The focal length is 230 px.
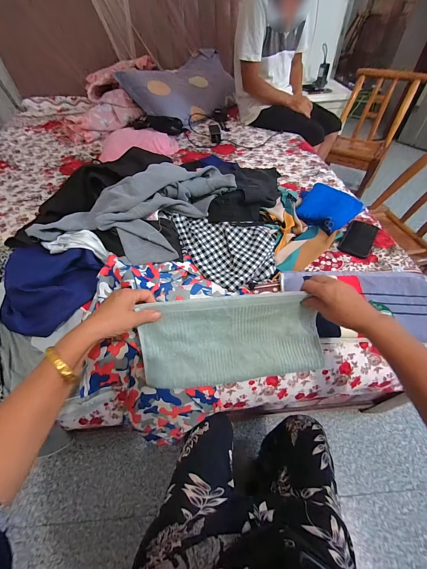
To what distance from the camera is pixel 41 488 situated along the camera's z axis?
2.437 feet

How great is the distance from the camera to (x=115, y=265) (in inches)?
18.41

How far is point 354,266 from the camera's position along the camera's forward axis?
61.8cm

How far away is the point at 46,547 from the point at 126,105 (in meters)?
1.803

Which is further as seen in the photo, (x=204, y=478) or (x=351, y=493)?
(x=351, y=493)

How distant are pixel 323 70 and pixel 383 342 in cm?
187.1

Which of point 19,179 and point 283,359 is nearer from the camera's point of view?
point 283,359

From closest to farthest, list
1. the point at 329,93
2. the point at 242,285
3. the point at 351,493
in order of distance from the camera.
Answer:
the point at 242,285
the point at 351,493
the point at 329,93

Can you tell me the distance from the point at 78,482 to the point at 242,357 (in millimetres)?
758

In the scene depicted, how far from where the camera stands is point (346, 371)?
1.508 ft

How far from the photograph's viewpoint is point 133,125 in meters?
1.245

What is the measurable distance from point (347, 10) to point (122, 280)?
2068mm

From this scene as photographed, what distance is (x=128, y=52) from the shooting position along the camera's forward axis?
137.2 cm

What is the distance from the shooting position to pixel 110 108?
1.246 m

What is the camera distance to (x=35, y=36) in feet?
4.253

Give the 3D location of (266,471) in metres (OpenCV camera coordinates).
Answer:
(0.139, 0.492, 0.615)

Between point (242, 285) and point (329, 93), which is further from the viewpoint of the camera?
point (329, 93)

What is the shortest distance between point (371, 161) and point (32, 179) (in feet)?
5.673

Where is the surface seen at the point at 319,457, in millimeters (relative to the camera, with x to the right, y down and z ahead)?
(213, 346, 468)

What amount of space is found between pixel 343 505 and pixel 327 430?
0.190 metres

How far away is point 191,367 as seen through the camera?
1.404ft

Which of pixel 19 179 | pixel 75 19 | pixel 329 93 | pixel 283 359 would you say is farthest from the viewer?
pixel 329 93

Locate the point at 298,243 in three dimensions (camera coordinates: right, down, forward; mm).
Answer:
(241, -117, 663)
